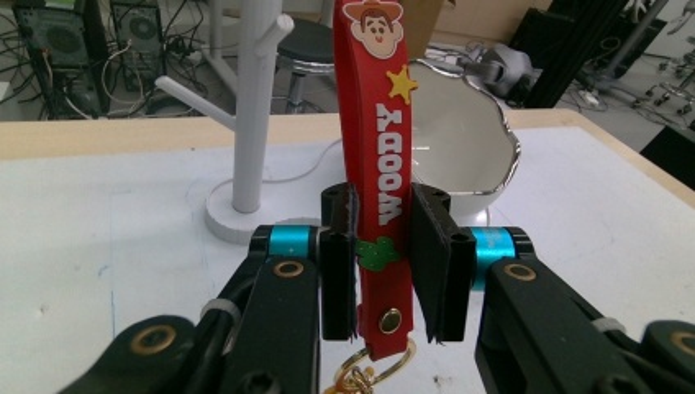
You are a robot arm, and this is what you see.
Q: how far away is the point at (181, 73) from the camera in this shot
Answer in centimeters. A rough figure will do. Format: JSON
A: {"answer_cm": 163}
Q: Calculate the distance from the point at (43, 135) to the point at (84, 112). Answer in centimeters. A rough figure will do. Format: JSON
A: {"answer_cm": 119}
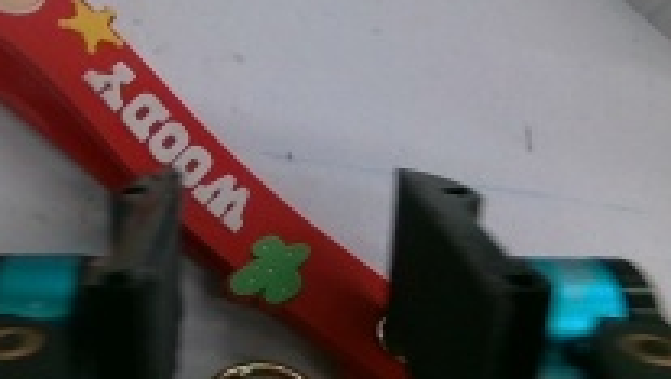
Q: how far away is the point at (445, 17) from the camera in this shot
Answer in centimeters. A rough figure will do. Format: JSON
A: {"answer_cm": 15}
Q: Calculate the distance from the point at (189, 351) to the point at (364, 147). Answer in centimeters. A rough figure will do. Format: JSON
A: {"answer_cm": 5}
